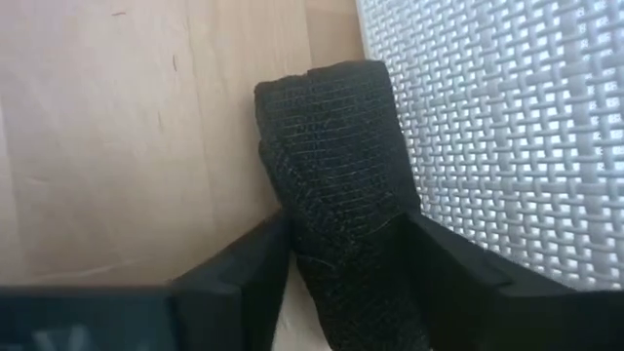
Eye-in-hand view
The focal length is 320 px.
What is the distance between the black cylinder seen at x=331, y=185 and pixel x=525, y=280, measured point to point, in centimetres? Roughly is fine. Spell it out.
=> five centimetres
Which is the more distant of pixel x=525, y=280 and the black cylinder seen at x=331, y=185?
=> the black cylinder seen at x=331, y=185
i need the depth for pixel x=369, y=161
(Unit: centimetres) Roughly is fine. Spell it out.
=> ten centimetres
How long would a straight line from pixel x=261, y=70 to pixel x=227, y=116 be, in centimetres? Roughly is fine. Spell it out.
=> two centimetres
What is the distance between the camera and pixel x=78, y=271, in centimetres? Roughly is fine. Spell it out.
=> eight centimetres
